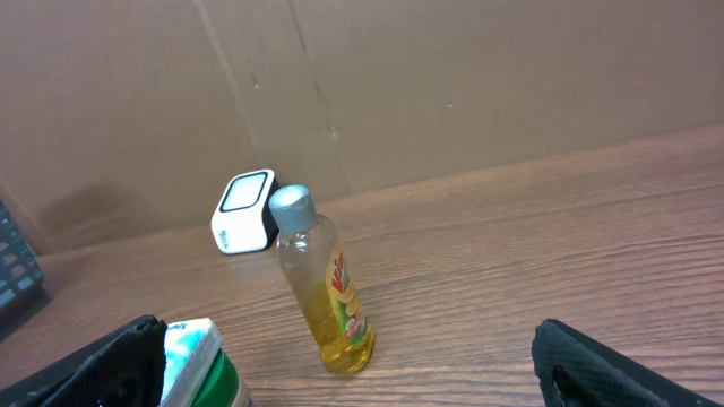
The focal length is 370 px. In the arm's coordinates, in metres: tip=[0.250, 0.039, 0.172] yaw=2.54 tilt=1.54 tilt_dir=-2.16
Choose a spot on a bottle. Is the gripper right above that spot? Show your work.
Bottle: at (312, 263)
Spot straight below the gripper: below the image
Error right in the image ~ -0.058 m
Error up in the image ~ 0.155 m
Image right, in the arm's axes = (cos(yaw), sin(yaw)) = (cos(2.54), sin(2.54)) = (-0.824, 0.566)
Image up, in the arm's axes = (-sin(yaw), cos(yaw)) = (-0.566, -0.824)
Move = error right * image right + error up * image up = -0.058 * (-0.824, 0.566) + 0.155 * (-0.566, -0.824) = (-0.040, -0.161) m
New position = tip + move = (0.250, 0.039) + (-0.040, -0.161) = (0.210, -0.122) m
Distance to move = sqrt((-0.040)**2 + (-0.161)**2) = 0.166 m
Lined up (within 0.02 m)? 0.166 >= 0.02, so no
